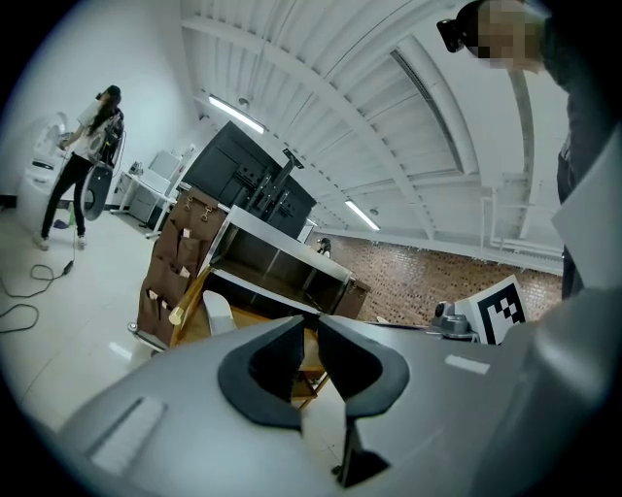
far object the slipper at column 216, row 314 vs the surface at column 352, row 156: surface at column 352, row 156
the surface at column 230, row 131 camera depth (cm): 88.4
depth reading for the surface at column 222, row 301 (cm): 55.7
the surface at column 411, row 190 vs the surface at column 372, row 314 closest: surface at column 411, row 190
